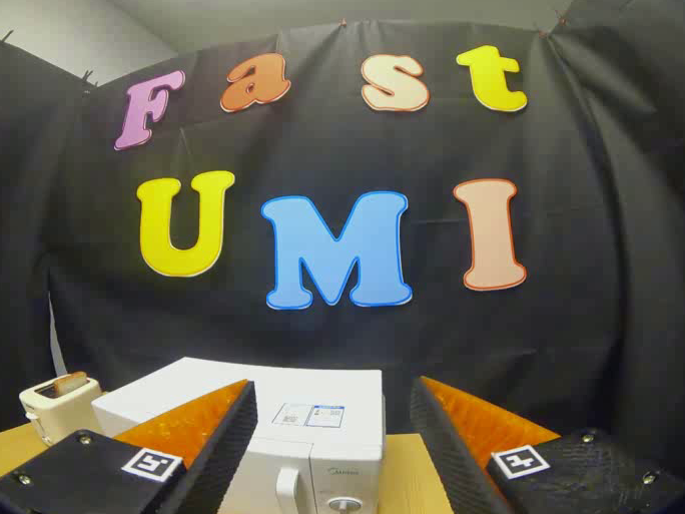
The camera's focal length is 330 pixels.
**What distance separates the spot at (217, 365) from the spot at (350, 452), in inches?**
15 inches.

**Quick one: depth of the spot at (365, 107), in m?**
0.78 meters.

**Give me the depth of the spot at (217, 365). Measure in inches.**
23 inches.

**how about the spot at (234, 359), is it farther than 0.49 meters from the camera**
Yep.

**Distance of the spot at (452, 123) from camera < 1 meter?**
Yep.

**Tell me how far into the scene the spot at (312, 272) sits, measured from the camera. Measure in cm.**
77 centimeters.

